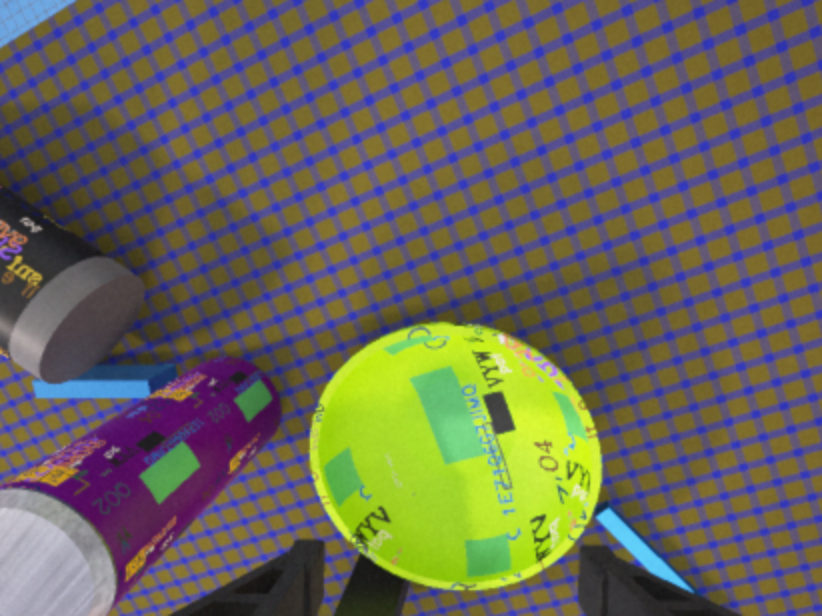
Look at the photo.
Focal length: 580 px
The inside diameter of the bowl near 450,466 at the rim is 12.0 centimeters.
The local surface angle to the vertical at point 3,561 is 90 deg.
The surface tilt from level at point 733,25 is 0 deg.
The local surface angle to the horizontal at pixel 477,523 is 36 deg.
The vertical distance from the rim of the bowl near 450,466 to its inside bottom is 3.6 centimeters.
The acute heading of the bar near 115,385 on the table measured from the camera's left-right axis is 4 deg.
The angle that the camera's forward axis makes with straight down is 18 deg.
